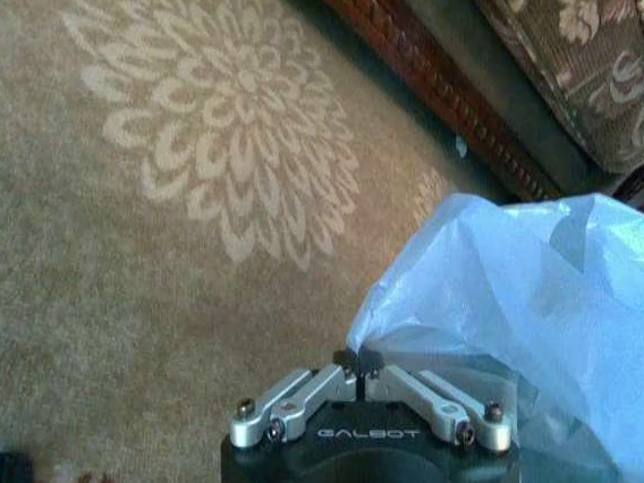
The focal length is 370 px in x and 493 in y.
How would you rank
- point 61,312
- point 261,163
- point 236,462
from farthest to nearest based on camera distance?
1. point 261,163
2. point 61,312
3. point 236,462

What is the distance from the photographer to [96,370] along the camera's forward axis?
0.978 ft

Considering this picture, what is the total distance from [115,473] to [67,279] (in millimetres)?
121

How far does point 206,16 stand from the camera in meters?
0.537

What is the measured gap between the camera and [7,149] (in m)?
0.313

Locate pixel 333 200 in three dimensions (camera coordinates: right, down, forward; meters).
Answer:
(0.020, -0.049, 0.584)

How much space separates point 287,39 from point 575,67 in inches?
20.86

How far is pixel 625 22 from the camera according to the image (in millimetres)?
630

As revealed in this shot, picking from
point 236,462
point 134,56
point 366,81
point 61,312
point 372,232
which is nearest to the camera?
point 236,462

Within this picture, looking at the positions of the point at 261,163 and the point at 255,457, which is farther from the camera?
the point at 261,163

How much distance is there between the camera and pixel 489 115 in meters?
0.836

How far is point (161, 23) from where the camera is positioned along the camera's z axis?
474 mm

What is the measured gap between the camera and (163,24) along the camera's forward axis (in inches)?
18.72

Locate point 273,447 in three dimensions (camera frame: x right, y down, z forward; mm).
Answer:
(-16, 52, 124)

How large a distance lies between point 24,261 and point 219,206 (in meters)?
0.182

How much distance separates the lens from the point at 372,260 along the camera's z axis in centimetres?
59.7

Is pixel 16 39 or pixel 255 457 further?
pixel 16 39

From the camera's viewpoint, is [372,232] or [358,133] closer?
[372,232]

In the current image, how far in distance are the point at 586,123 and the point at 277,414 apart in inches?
34.45

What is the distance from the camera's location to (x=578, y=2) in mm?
582

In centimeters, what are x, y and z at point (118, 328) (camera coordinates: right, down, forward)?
(-17.1, 5.5, 31.9)

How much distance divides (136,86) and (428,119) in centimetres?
74.3

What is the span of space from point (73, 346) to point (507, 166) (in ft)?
3.140
